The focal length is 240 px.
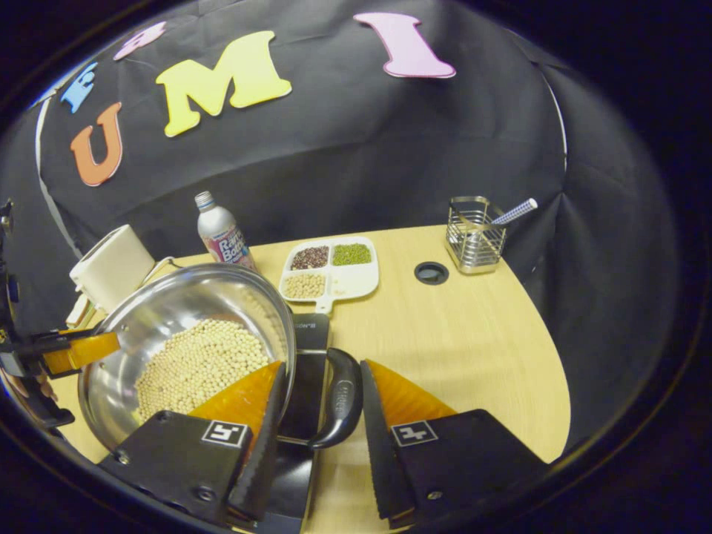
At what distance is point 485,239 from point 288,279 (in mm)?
315

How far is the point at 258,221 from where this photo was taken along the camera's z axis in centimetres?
58.8

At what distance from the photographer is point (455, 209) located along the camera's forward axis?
32.8 cm

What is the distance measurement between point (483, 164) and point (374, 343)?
530 millimetres

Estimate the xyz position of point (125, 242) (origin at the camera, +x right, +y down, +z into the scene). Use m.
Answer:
(-0.585, -0.082, 0.391)

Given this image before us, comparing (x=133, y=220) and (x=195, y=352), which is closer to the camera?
(x=195, y=352)

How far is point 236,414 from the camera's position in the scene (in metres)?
0.071

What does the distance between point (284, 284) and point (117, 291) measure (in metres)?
0.454

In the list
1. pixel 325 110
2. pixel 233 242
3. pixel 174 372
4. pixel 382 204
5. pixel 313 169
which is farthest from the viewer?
pixel 382 204

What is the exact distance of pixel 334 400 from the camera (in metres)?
0.106

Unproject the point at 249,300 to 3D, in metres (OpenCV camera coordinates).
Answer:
(-0.101, 0.036, 0.210)

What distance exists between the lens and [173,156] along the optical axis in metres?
0.427

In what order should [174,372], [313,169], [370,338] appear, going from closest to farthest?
[174,372]
[370,338]
[313,169]

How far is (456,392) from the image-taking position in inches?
7.80

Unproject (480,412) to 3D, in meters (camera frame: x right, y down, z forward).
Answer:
(0.054, 0.064, 0.068)

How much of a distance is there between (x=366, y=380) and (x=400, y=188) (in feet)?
1.706

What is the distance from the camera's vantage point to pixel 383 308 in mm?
311

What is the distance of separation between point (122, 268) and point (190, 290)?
0.416 meters

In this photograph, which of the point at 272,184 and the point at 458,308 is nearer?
the point at 458,308

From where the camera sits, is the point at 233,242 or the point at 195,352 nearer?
the point at 195,352

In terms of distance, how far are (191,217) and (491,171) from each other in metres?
0.826

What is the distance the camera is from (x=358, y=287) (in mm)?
337

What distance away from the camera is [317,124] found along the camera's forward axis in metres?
0.433
